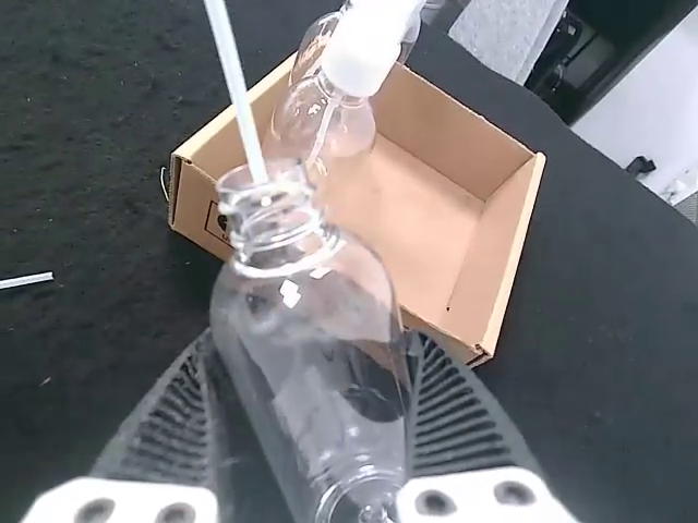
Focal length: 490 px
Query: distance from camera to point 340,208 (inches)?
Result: Looks like 10.8 inches.
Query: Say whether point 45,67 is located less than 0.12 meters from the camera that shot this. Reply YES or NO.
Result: NO
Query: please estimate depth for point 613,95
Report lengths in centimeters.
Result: The camera is 109.3 centimeters from point 613,95.
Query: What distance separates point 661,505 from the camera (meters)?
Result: About 0.249 meters.
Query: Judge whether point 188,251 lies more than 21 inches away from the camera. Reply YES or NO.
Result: NO
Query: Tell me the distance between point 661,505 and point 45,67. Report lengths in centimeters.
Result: It's about 38.6 centimeters.
